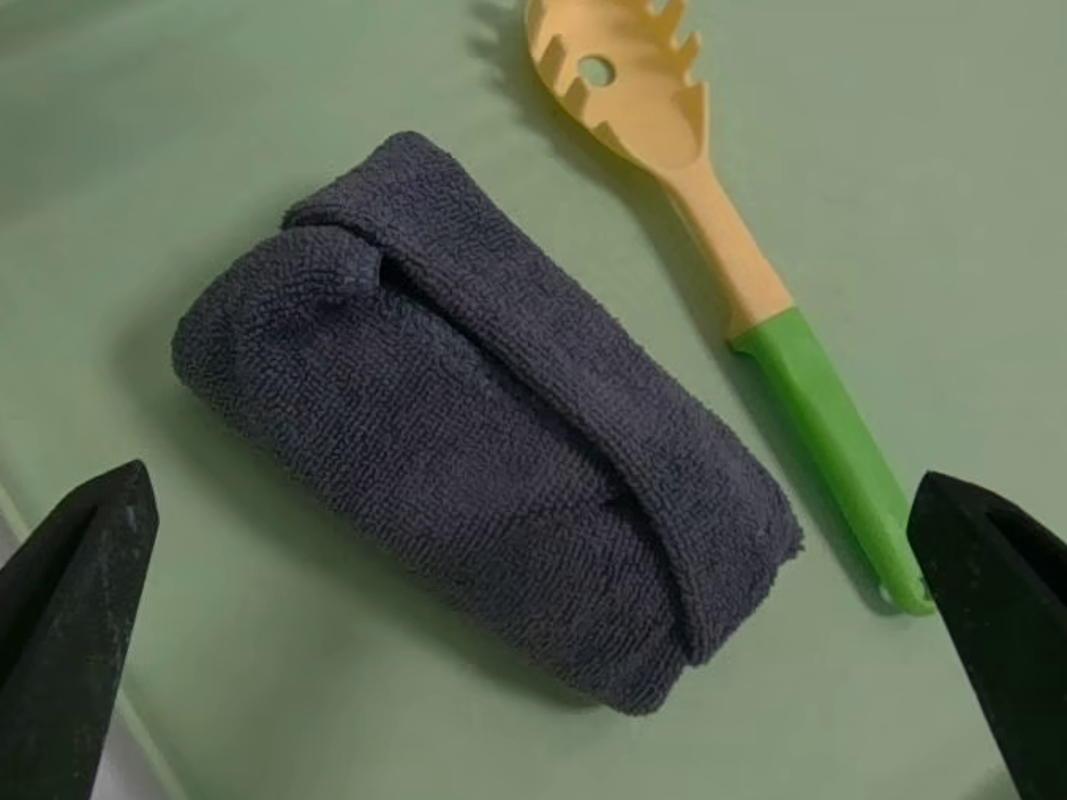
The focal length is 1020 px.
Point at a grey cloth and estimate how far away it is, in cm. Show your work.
Position in the image: (392, 345)
Endpoints: (280, 232), (711, 656)
Apparent size = sqrt((711 - 280)**2 + (656 - 232)**2) = 605 px
Real size ~ 10.6 cm
Distance from the camera = focal length * real size / apparent size = 1020 * 10.6 / 605 = 17.9 cm
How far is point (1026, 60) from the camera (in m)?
0.28
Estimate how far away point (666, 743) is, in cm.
22.0
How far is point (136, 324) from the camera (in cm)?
21.7
